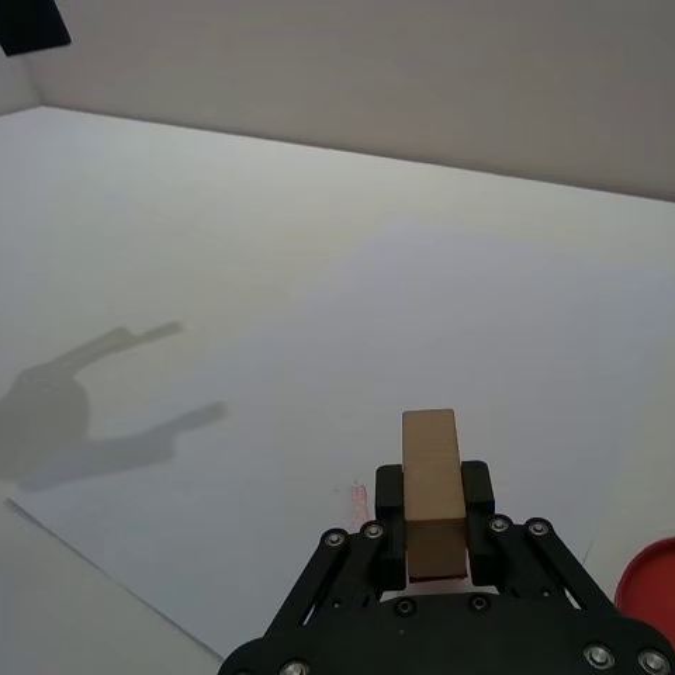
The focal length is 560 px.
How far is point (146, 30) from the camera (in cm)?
58.1
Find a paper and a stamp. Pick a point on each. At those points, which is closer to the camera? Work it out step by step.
Paper: at (460, 324), depth ~ 30.6 cm
Stamp: at (433, 483), depth ~ 16.6 cm
Comparison: 16.6 < 30.6
Closer to the camera: stamp
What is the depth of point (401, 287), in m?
0.337
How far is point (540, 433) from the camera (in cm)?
24.2
